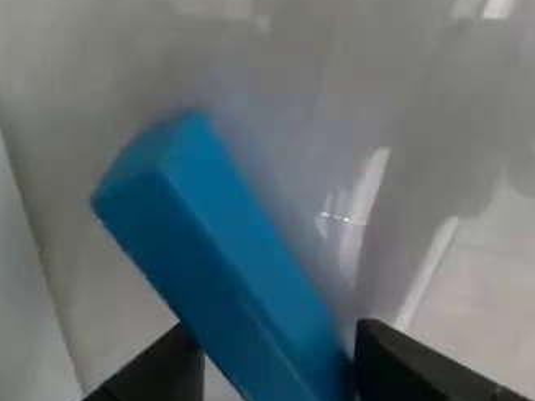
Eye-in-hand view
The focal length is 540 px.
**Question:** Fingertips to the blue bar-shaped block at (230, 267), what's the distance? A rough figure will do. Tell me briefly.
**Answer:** Close to 3 cm.

